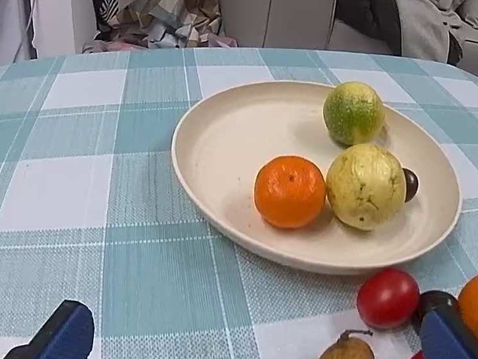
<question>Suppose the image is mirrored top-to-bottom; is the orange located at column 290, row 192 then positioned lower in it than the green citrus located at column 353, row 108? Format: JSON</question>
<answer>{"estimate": "no"}</answer>
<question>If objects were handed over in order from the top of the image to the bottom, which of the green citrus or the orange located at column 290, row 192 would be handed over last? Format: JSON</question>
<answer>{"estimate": "the orange"}</answer>
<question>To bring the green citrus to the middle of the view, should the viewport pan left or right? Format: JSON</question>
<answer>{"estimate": "right"}</answer>
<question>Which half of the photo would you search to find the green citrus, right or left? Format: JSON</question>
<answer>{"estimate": "right"}</answer>
